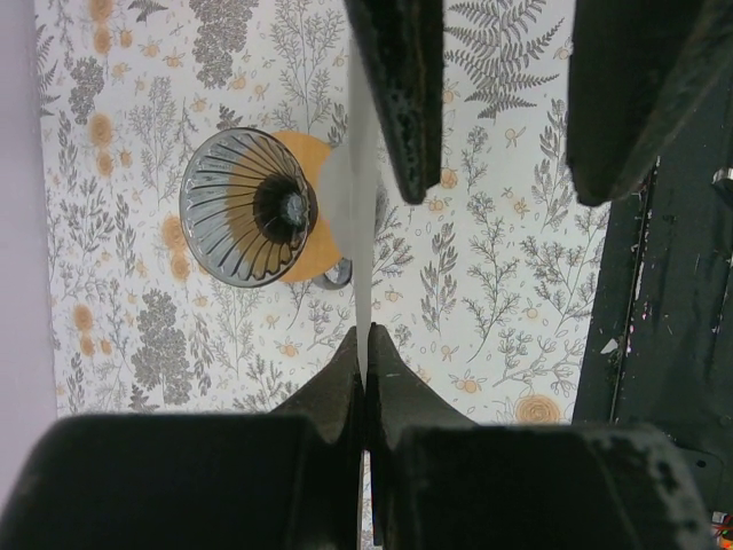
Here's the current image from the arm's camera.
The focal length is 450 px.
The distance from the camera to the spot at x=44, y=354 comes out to 66 centimeters.
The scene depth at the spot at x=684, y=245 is 35 centimeters.
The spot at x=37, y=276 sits 63 centimeters from the camera.
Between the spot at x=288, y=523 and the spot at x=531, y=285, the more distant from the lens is the spot at x=531, y=285.
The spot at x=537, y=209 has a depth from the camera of 39 centimeters.
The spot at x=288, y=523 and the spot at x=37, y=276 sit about 77 centimeters from each other.
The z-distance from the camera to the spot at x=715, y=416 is 36 centimeters.
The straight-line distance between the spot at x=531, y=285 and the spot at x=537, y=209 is 7 centimeters.
